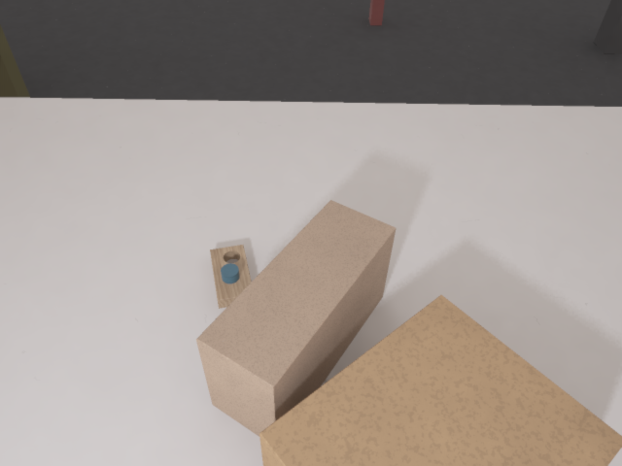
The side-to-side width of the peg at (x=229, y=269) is 2.1 centimeters.
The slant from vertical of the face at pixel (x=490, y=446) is 90 deg.
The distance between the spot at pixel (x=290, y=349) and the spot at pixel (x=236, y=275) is 18.9 centimeters.
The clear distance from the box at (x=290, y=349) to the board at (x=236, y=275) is 4.3 centimeters.
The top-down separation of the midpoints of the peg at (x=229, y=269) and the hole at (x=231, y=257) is 3.2 centimeters.
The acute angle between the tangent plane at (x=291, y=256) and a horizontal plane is 0 deg.
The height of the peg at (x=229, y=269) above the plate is 1.3 centimeters.
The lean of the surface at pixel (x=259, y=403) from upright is 0 deg.
